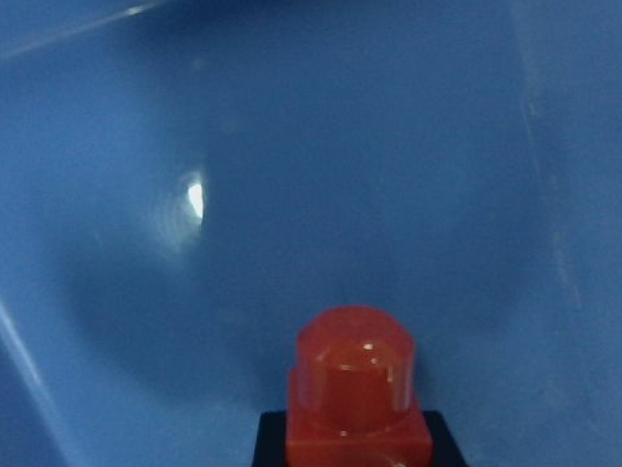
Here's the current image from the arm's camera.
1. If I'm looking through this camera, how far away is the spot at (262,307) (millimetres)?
about 159 millimetres
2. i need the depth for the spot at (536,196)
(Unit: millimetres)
about 158 millimetres
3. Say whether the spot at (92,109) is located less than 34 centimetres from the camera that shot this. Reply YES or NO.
YES
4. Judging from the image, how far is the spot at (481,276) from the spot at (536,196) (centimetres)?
about 2.5 centimetres
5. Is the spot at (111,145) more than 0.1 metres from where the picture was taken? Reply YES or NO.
YES
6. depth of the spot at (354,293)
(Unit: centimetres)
about 16.0 centimetres
